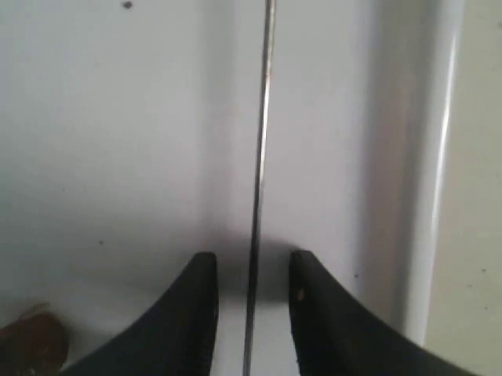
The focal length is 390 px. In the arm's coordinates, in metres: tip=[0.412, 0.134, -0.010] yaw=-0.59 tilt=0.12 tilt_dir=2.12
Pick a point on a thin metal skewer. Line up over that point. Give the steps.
Thin metal skewer: pixel (252, 262)
Going straight down, the gripper lands at: (255, 278)
Gap right in the image: about -0.001 m
Gap up in the image: about 0.005 m
Image right, in the arm's axes = (cos(yaw), sin(yaw)) = (cos(-0.59), sin(-0.59)) = (0.831, -0.556)
Image up, in the arm's axes = (-sin(yaw), cos(yaw)) = (0.556, 0.831)
Move = gap right * image right + gap up * image up = -0.001 * (0.831, -0.556) + 0.005 * (0.556, 0.831) = (0.002, 0.005) m
Goal = tip + move = (0.412, 0.134) + (0.002, 0.005) = (0.414, 0.139) m
Length of the move = sqrt(0.002^2 + 0.005^2) = 0.005 m
Lined up already (within 0.02 m)? 0.005 < 0.02, so yes
